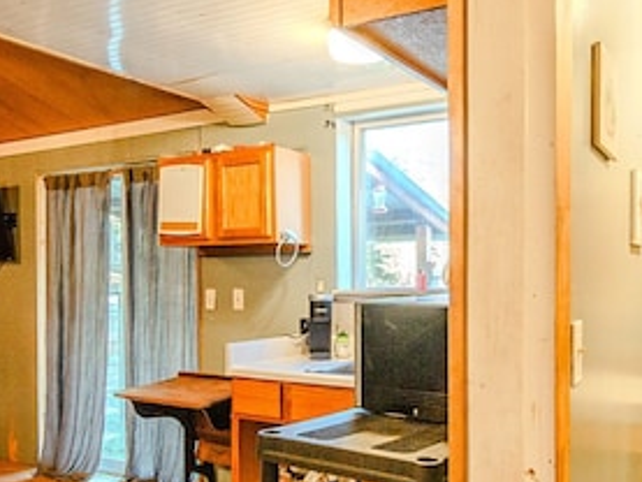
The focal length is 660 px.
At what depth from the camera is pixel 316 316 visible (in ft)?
11.3

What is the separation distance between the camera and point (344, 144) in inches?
144

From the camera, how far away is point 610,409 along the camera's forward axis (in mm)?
1476

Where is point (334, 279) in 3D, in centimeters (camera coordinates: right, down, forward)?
(9, 21, 358)

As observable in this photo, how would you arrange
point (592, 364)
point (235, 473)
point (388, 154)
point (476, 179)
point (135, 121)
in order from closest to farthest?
1. point (476, 179)
2. point (592, 364)
3. point (235, 473)
4. point (388, 154)
5. point (135, 121)

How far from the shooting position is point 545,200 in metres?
1.00

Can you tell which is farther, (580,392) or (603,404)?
(603,404)

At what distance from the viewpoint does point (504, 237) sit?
40.0 inches

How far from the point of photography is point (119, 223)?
4.42m

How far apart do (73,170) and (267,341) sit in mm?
2042

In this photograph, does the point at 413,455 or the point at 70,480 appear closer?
the point at 413,455

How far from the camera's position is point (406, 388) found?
1456 mm

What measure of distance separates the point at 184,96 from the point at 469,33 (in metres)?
2.98

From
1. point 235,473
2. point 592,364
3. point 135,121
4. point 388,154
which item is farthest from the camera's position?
point 135,121

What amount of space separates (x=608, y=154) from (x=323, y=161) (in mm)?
2314

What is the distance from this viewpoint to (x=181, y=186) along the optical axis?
3.68m

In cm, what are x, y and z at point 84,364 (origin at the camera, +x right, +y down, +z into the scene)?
(-149, 81, 437)

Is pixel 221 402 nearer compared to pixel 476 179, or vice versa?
pixel 476 179

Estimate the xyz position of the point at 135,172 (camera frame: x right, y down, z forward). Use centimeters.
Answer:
(-111, -40, 424)

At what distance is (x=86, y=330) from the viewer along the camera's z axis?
14.4 ft

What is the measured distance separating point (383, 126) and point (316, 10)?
1.07 metres

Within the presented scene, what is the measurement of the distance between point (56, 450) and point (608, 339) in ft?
13.1

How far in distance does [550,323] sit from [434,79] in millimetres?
876
